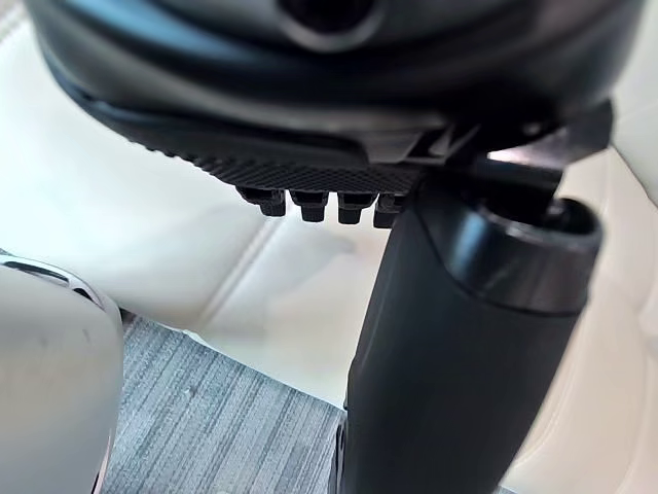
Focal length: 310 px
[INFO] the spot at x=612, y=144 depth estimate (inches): 20.2
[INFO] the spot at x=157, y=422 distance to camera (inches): 19.5
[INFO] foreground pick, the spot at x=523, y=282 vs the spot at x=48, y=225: spot at x=523, y=282
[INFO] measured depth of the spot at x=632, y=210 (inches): 19.1
